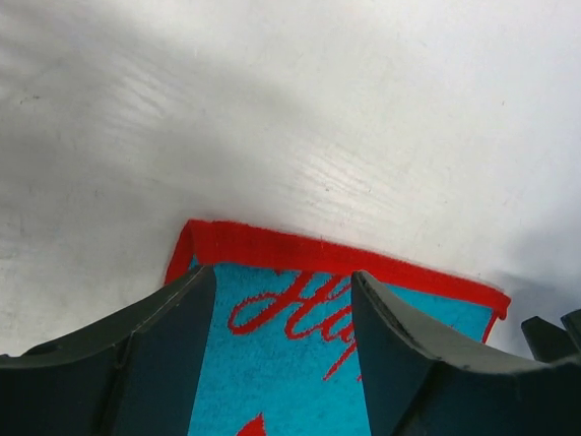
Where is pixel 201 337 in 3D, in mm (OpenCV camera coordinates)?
(-30, 40, 132)

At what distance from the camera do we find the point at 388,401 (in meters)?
0.087

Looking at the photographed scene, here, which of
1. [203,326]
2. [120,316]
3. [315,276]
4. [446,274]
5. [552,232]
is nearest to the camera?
[120,316]

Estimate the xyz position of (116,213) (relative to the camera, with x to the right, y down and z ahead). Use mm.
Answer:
(-69, -2, 160)

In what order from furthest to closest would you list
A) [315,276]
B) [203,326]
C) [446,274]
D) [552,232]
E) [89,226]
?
[552,232]
[446,274]
[315,276]
[89,226]
[203,326]

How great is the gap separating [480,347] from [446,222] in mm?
184

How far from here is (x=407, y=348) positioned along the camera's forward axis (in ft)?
0.246

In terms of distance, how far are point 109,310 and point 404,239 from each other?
163 millimetres

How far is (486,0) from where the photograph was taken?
21.5 cm

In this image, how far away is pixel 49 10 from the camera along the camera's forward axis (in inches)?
5.24

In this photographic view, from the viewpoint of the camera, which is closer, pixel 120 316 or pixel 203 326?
pixel 120 316

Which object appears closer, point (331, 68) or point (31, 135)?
point (31, 135)

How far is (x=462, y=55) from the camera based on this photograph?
0.218 meters

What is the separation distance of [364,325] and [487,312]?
22.1cm

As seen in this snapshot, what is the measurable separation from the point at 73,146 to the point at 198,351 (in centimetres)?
8.7

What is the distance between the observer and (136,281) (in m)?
0.171

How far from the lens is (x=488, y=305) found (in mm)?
294

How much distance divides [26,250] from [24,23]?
0.256 ft

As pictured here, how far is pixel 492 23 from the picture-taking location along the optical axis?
222 millimetres

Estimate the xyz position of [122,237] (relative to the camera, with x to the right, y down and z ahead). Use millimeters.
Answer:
(-69, 8, 163)

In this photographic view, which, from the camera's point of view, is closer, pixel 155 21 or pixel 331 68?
pixel 155 21

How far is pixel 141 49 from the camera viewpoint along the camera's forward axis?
0.486 ft

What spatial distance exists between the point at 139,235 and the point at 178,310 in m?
0.071
